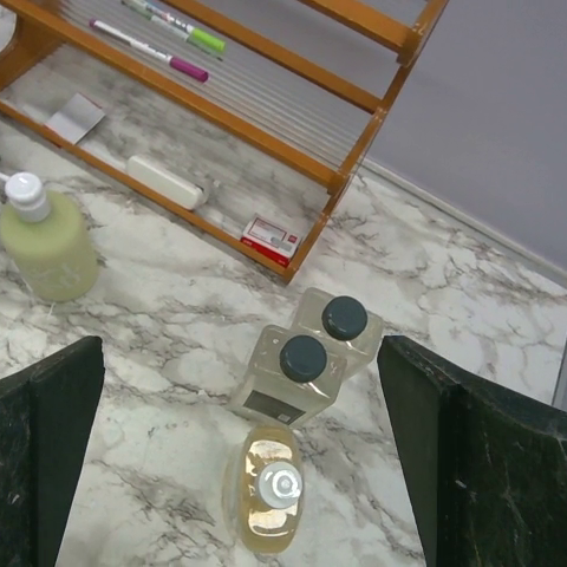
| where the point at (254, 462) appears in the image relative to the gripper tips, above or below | below |
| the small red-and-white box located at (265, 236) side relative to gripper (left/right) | right |
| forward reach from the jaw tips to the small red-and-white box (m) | 0.336 |
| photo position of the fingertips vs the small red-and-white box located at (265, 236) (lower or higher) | lower |
